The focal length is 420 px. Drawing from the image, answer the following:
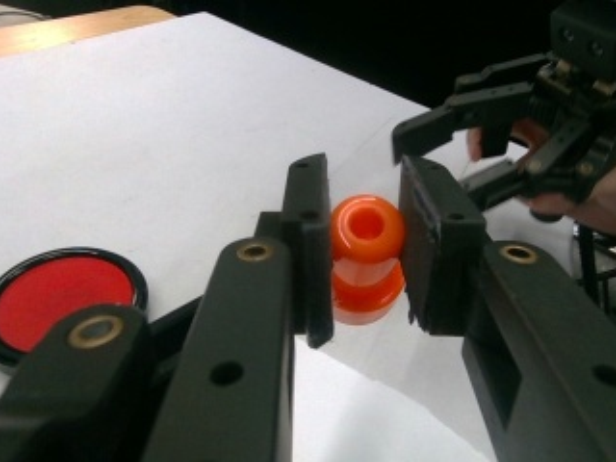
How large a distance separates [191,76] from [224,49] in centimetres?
8.5

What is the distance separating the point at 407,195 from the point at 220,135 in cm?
27.7

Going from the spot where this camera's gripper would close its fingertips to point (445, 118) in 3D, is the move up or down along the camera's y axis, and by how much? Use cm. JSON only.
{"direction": "up", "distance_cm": 6.0}

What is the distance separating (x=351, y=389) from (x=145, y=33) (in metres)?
0.440

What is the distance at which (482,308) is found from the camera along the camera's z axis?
0.075 m

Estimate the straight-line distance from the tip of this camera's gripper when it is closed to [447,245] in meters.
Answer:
0.033

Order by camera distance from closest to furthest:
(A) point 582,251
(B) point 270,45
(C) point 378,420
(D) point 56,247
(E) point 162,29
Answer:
(C) point 378,420 → (D) point 56,247 → (A) point 582,251 → (E) point 162,29 → (B) point 270,45

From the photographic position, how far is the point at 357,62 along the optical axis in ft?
2.523

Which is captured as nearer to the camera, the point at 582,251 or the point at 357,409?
the point at 357,409

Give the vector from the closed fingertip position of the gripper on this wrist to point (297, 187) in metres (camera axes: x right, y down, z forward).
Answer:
(-0.014, -0.005, -0.015)

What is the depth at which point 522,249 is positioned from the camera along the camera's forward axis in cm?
7.5

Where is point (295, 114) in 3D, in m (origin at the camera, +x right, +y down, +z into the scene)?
(-0.011, -0.111, 0.401)

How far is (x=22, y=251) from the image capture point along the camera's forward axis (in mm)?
231

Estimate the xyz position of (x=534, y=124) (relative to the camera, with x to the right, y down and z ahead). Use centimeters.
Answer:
(14.1, -6.7, 25.1)

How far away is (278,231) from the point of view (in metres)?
0.087

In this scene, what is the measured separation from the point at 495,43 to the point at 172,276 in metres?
0.638

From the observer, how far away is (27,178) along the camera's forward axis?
0.272 meters

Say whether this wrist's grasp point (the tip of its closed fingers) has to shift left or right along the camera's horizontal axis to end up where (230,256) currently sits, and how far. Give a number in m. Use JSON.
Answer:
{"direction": "left", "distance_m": 0.025}

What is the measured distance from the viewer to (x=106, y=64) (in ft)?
1.309

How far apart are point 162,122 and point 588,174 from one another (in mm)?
302

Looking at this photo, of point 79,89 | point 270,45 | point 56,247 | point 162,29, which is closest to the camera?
point 56,247

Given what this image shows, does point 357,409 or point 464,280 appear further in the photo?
point 357,409

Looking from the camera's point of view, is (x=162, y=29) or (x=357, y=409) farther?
(x=162, y=29)

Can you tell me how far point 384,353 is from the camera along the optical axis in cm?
22.4

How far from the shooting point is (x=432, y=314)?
8.5 centimetres

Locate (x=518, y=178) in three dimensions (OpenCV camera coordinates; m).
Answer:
(0.104, -0.026, 0.199)

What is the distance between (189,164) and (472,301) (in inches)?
10.63
